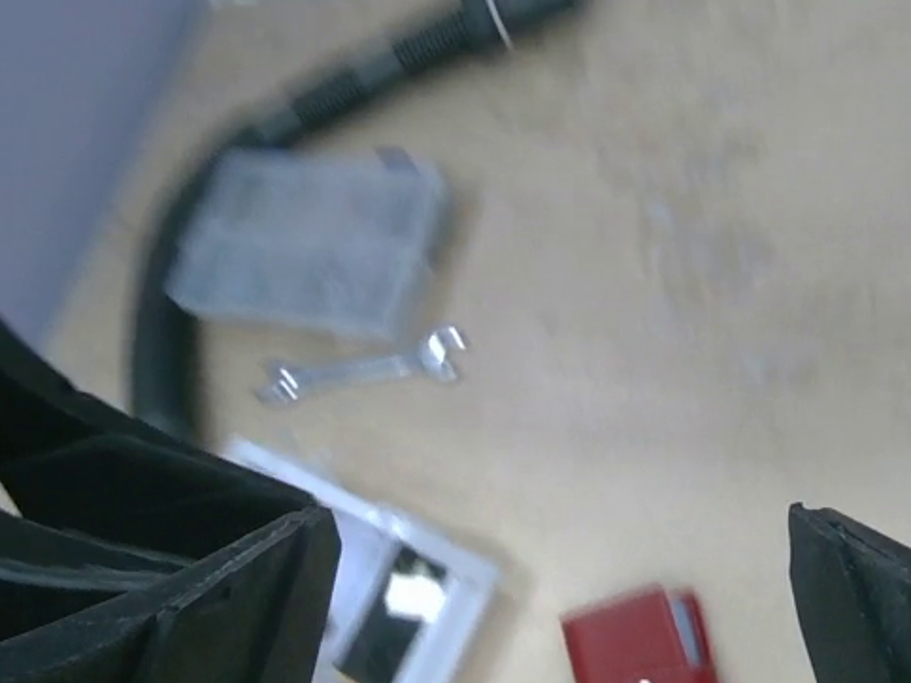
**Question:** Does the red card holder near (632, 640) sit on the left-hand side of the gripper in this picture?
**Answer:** No

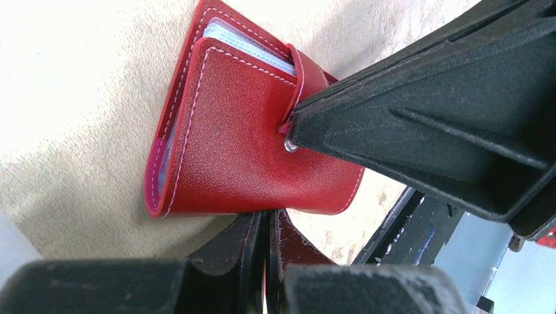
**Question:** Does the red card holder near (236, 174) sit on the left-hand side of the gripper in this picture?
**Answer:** Yes

